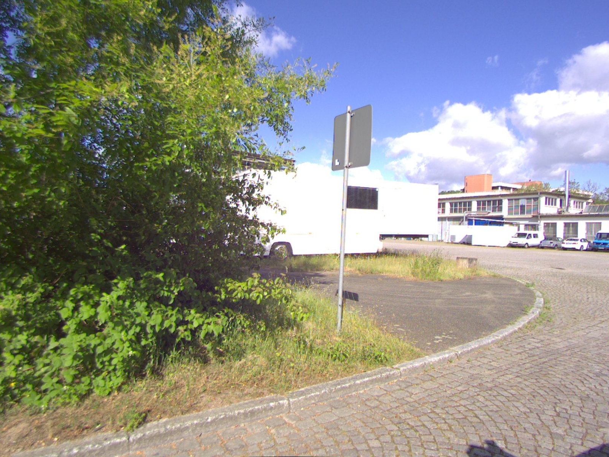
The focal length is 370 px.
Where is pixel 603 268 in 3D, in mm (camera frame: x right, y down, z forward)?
(14286, 1839, 18455)

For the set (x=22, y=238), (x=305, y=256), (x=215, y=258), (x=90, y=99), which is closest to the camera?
(x=90, y=99)

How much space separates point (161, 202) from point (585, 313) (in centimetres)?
839

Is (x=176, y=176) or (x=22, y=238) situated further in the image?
(x=22, y=238)

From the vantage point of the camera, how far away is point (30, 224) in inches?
139

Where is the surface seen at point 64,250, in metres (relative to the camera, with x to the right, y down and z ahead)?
(-2.58, 0.23, 3.94)

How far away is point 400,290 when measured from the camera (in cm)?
911

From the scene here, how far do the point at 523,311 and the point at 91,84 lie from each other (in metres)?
7.78

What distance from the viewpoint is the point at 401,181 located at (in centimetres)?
1846

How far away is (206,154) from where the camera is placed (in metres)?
3.49

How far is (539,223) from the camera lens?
52.5 meters

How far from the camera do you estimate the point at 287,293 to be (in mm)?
6455

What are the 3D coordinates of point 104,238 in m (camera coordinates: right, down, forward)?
(-2.27, 0.11, 4.17)

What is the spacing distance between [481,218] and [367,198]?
47.8 m

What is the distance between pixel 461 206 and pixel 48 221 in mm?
66323

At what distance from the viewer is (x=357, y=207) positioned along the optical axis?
17.1 metres

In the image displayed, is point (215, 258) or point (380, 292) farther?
point (380, 292)

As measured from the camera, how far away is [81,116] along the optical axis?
2.08m

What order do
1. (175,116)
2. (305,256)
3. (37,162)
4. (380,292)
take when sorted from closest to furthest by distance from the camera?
(37,162) < (175,116) < (380,292) < (305,256)

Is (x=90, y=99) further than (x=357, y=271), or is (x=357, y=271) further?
(x=357, y=271)

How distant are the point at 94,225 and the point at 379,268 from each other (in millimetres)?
10606

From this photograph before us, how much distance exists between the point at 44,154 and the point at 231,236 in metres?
3.28

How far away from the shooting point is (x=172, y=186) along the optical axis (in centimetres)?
300
